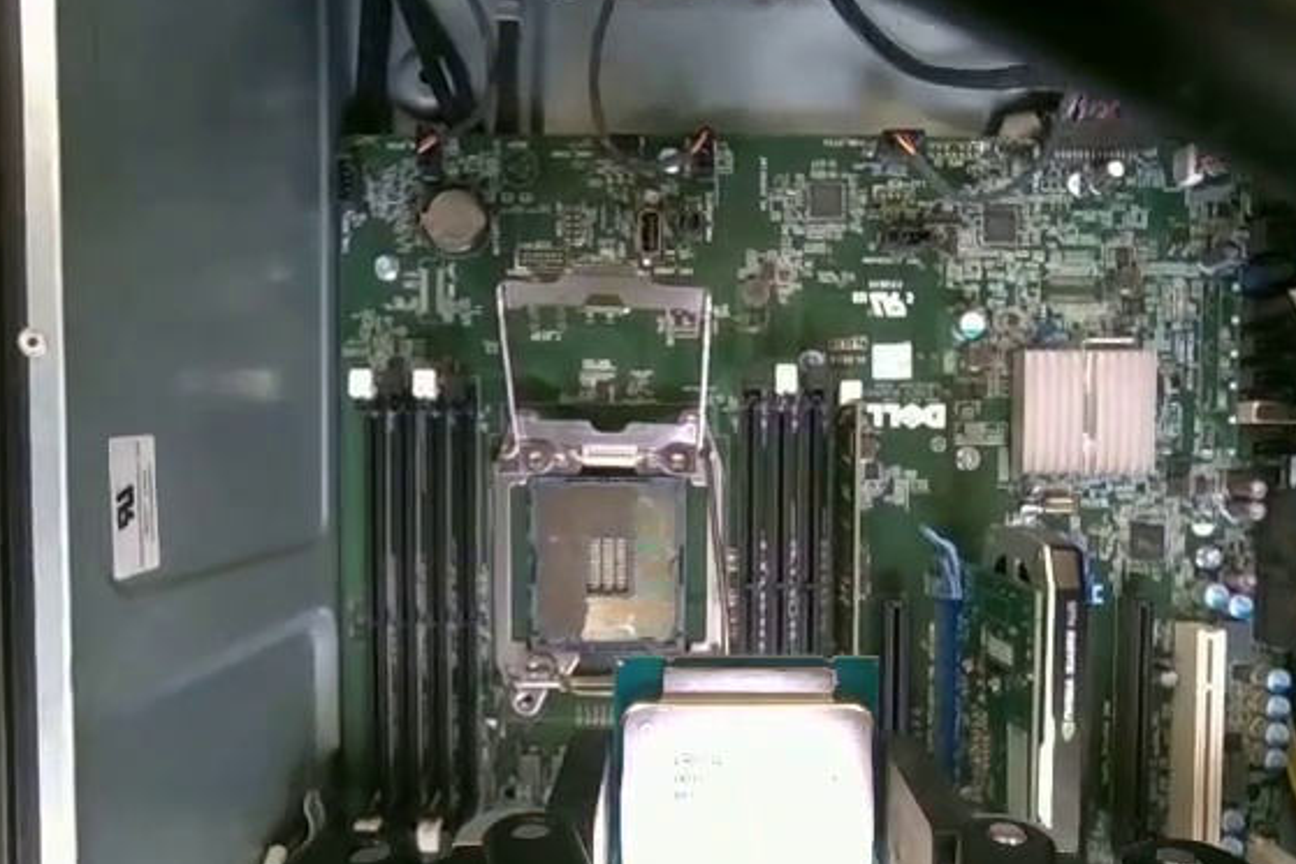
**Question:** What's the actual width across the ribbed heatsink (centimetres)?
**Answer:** About 4.5 cm

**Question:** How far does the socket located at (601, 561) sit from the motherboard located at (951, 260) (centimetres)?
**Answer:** About 15.4 cm

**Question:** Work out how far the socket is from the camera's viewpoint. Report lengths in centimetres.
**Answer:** About 30.5 cm

